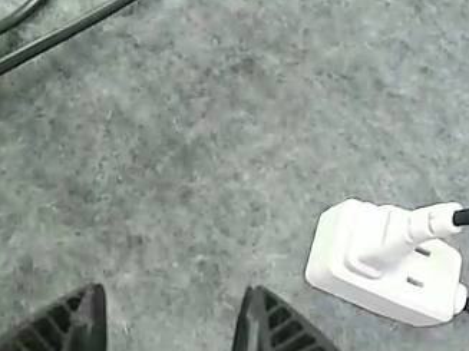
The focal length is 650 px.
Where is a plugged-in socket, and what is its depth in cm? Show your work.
Position in the image: (418, 291)
Edges: (315, 239), (459, 282)
Apparent size = sqrt((459 - 315)**2 + (282 - 239)**2) = 150 px
Real size ~ 5.0 cm
Depth = focal length * real size / apparent size = 650 * 5.0 / 150 = 21.7 cm
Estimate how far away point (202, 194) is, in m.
0.235
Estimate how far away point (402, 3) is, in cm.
29.0
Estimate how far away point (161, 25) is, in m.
0.257
